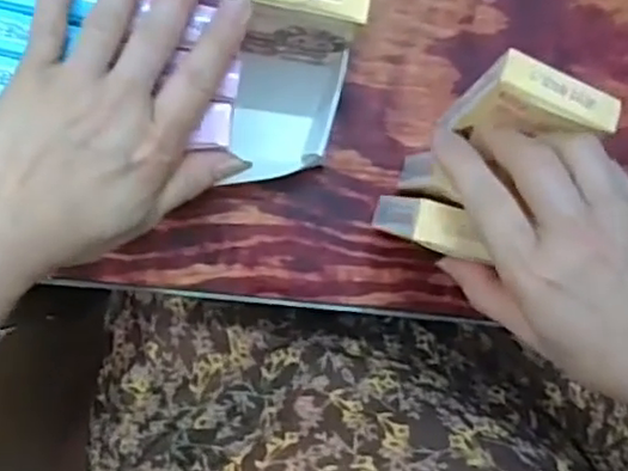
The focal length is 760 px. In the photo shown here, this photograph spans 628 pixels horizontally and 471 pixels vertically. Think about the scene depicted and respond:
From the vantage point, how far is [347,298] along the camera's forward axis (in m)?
0.473

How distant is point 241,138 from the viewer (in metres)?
0.465

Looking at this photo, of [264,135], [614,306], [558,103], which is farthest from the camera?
[264,135]

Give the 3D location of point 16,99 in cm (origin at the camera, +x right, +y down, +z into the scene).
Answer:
(-13.4, -6.1, 33.4)

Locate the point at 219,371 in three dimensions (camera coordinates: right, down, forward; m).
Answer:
(-0.061, 0.086, 0.489)

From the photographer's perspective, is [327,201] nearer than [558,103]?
No

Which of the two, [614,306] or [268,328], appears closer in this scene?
[614,306]

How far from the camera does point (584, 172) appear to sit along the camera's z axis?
1.132ft

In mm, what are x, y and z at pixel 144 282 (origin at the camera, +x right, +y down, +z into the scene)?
(-103, 28, 458)

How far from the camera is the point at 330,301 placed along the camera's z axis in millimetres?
473

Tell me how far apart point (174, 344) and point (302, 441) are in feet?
0.408

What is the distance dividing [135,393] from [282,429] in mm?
119

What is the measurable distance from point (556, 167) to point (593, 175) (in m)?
0.016

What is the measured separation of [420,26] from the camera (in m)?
0.478

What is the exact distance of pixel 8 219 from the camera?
321mm

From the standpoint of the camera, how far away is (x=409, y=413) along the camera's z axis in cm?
43.0

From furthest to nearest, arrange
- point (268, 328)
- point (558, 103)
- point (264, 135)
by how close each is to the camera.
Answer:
point (268, 328)
point (264, 135)
point (558, 103)

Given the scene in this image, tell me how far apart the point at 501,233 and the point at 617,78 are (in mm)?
219

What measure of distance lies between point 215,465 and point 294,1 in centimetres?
26.4

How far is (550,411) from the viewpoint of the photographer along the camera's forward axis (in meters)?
0.501

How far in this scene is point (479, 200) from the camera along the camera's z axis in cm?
35.3

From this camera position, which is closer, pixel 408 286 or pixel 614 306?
pixel 614 306
